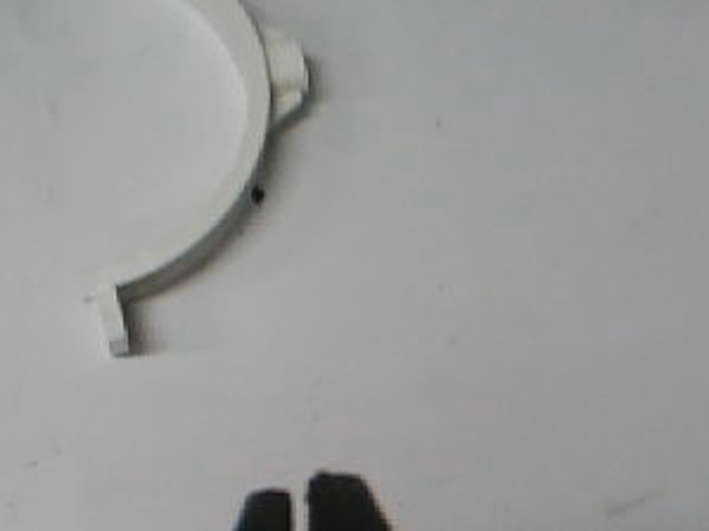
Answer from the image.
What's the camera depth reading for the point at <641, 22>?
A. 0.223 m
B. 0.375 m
B
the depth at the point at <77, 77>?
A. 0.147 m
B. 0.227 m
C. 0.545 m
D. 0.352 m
D
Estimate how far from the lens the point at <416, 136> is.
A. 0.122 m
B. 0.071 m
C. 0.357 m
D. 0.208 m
C
